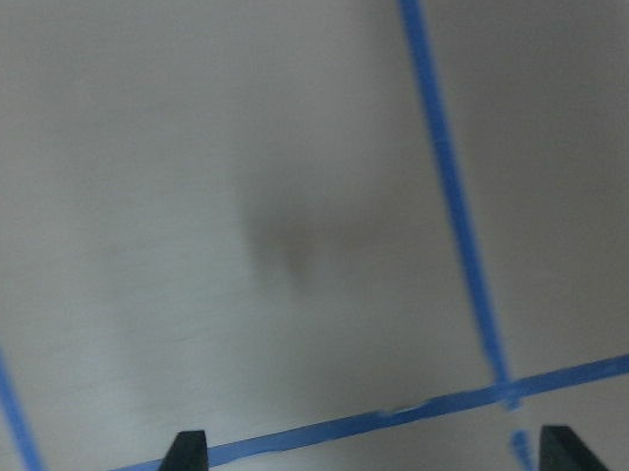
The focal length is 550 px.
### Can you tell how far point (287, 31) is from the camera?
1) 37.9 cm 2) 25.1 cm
2)

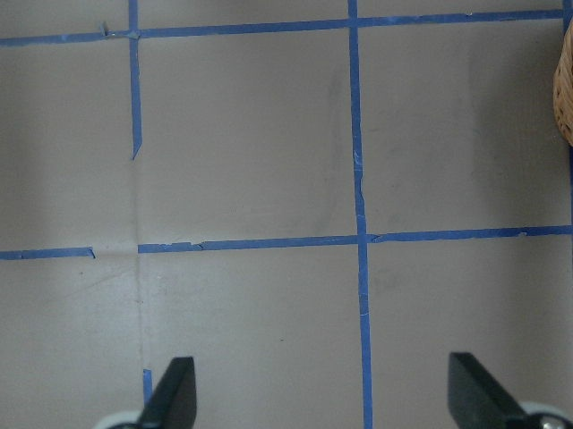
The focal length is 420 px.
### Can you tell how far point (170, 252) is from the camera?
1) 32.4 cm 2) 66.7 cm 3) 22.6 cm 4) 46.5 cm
4)

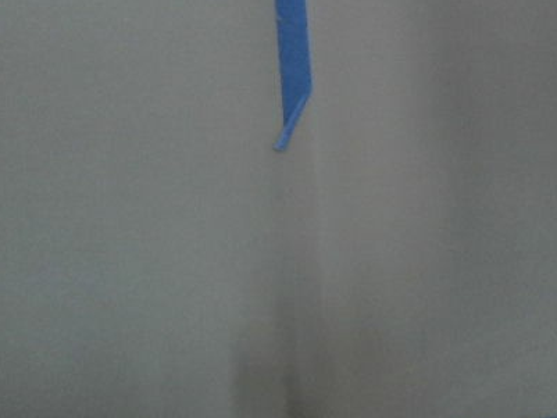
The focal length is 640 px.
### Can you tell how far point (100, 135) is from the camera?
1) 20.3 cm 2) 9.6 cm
1)

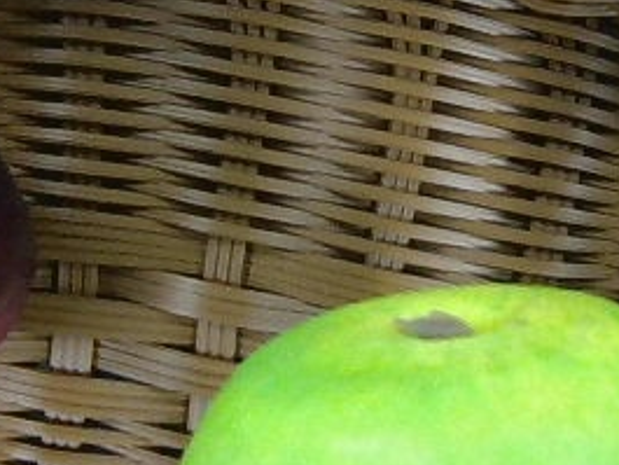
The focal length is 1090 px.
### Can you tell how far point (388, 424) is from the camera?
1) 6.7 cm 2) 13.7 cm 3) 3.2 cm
2)

